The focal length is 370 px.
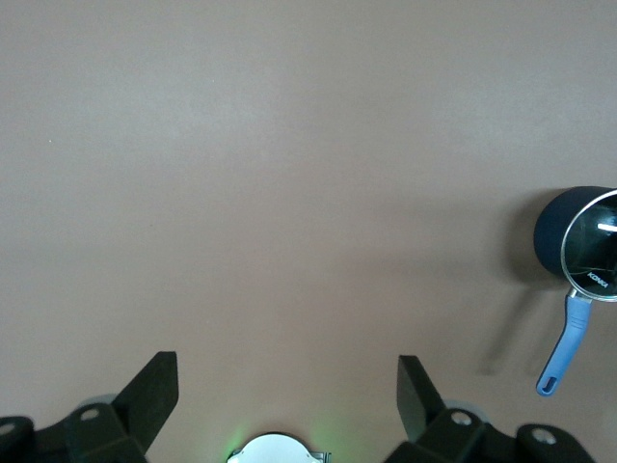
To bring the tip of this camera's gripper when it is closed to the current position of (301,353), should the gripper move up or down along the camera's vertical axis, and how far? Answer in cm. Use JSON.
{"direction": "down", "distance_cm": 15.2}

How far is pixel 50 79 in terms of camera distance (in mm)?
582

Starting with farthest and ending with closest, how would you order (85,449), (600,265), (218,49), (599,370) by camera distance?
(599,370), (600,265), (218,49), (85,449)

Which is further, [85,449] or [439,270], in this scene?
[439,270]

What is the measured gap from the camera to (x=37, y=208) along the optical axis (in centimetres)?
62.6

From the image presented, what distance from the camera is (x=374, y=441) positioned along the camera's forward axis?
28.35 inches

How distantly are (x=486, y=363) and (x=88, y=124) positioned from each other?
0.80 m

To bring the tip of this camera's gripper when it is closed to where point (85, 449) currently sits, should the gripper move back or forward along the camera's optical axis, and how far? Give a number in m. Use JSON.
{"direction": "back", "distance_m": 0.077}

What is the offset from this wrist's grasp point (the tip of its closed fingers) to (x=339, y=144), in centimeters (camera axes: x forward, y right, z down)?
(43.5, 5.6, -20.9)

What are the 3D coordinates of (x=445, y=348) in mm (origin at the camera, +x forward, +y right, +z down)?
(676, 244, 205)

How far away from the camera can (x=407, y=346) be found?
0.68 metres

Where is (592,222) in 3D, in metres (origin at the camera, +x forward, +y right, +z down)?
(0.602, 0.457, -0.022)

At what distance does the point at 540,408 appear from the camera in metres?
0.70

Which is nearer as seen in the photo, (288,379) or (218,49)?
(218,49)

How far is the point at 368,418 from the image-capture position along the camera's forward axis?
709 millimetres

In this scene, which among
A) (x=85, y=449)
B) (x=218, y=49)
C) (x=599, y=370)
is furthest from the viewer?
(x=599, y=370)

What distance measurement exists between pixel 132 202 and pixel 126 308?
19.3cm

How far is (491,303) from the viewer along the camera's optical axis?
25.83 inches

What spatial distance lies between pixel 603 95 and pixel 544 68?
10.5cm

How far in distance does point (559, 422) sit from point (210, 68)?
89.3 centimetres

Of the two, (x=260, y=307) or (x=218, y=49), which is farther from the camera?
(x=260, y=307)

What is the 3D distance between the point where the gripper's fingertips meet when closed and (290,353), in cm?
53.9

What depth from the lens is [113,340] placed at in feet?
2.23

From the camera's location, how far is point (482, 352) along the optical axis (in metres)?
0.68

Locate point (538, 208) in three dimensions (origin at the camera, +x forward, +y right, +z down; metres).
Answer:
(0.619, 0.379, -0.045)

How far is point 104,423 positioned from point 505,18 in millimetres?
688

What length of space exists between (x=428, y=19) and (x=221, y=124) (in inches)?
13.98
